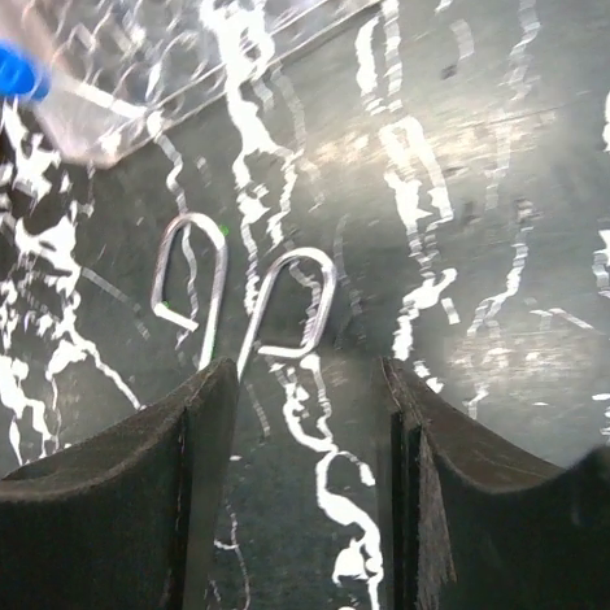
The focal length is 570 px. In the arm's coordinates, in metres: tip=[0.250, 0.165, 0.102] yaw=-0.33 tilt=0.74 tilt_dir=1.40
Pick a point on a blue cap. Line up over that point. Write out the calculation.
Blue cap: at (9, 72)
Where the gripper would land: (338, 313)
Error right in the image ≈ -0.081 m
Error up in the image ≈ 0.079 m
Image right, in the arm's axes = (cos(yaw), sin(yaw)) = (cos(-0.33), sin(-0.33)) = (0.946, -0.324)
Image up, in the arm's axes = (-sin(yaw), cos(yaw)) = (0.324, 0.946)
Move = error right × image right + error up × image up = -0.081 × (0.946, -0.324) + 0.079 × (0.324, 0.946) = (-0.051, 0.101) m
New position = tip + move = (0.250, 0.165) + (-0.051, 0.101) = (0.199, 0.266) m
Length of the move = √((-0.051)² + 0.101²) = 0.113 m
Lined up already (within 0.02 m)? 0.113 ≥ 0.02, so no
